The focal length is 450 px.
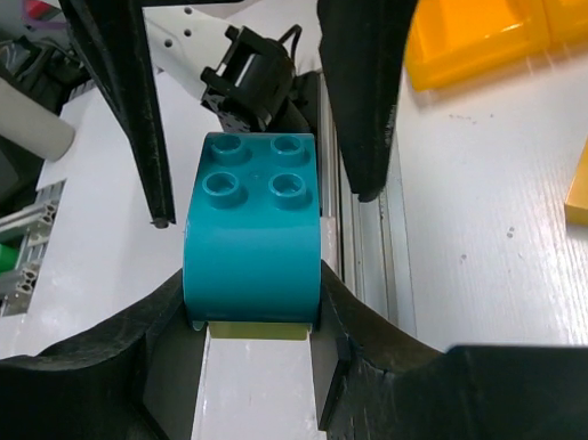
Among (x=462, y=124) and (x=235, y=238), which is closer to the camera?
(x=235, y=238)

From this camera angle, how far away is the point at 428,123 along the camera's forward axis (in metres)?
0.447

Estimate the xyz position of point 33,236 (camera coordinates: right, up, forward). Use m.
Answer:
(-0.437, -0.028, 0.731)

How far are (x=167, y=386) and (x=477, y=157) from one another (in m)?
0.379

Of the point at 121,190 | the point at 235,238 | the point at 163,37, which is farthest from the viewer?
the point at 121,190

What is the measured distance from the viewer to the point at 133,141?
104 mm

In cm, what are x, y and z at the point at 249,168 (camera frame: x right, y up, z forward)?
(-1.2, 1.3, 11.6)

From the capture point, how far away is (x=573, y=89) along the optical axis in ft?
1.272

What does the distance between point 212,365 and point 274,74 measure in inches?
11.42

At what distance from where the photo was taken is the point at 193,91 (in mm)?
416

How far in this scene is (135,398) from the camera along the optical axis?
7.2 centimetres

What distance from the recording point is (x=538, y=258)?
34.7cm

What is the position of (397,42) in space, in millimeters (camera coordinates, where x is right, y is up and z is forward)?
(25, 43, 109)

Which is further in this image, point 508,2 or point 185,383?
point 508,2

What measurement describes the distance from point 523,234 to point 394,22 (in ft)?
0.996

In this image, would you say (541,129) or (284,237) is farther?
(541,129)

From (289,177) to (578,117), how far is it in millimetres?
364

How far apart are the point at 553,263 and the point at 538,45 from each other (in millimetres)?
193

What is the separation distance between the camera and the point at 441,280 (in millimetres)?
377

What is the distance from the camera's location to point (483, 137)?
412mm

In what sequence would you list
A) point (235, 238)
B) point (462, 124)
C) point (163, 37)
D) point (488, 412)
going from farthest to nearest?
point (462, 124)
point (163, 37)
point (235, 238)
point (488, 412)

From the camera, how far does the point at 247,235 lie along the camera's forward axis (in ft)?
0.337

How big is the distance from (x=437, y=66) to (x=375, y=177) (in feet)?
1.135
